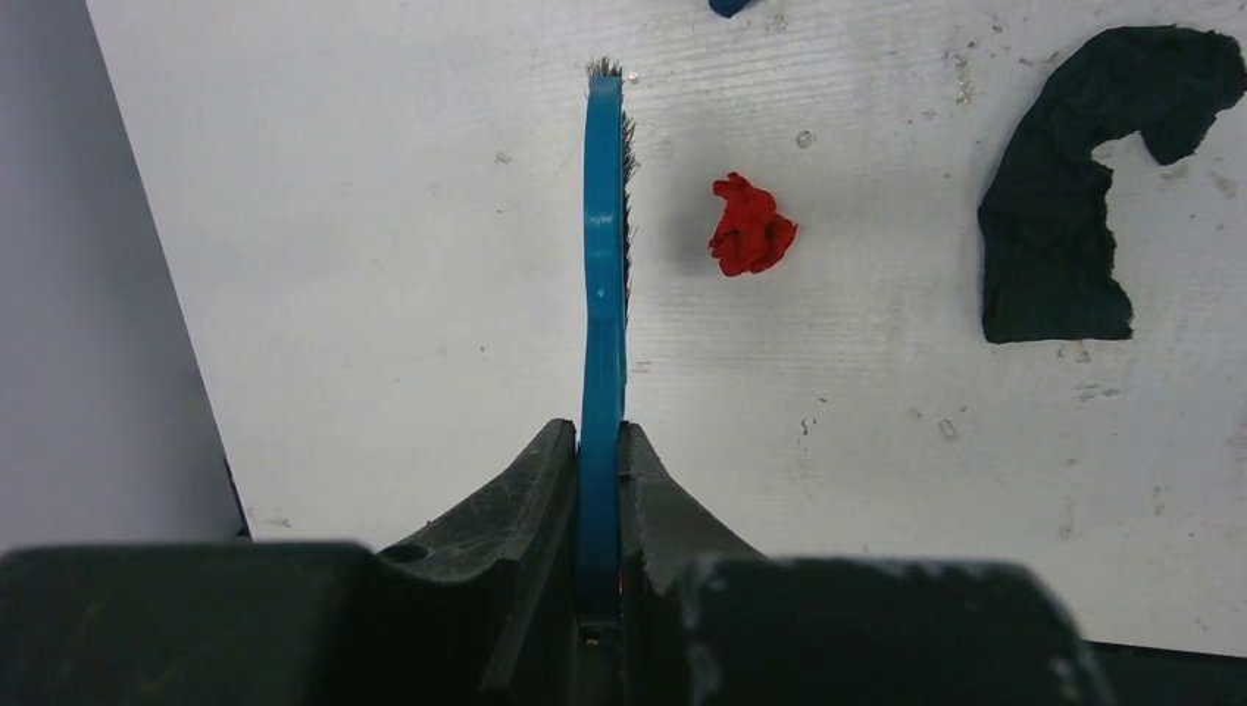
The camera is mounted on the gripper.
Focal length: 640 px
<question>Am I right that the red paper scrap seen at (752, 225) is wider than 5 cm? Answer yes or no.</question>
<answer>No.</answer>
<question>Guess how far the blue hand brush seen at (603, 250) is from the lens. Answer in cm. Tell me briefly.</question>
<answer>Looks like 13.1 cm.</answer>
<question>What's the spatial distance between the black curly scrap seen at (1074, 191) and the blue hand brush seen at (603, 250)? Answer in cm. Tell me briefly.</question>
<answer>I'd say 19.9 cm.</answer>
